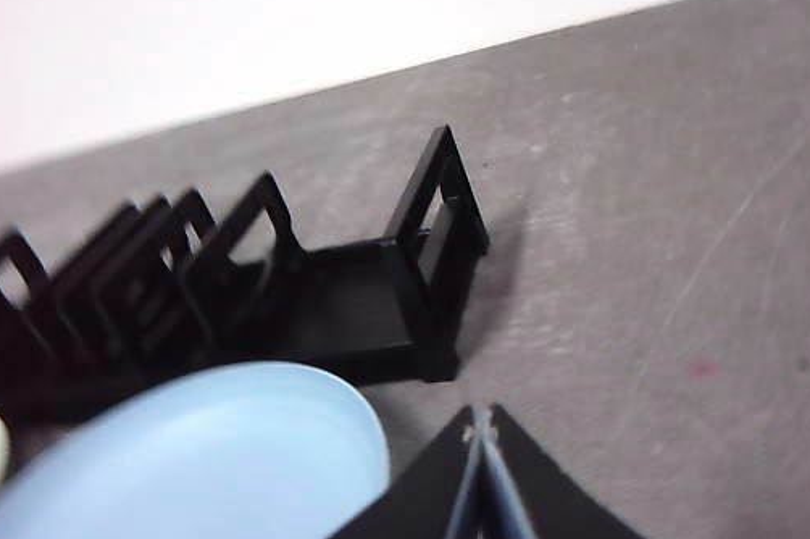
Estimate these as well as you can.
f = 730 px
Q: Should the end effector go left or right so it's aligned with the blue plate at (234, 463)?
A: left
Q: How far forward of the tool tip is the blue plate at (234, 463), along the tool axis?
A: 7.3 in
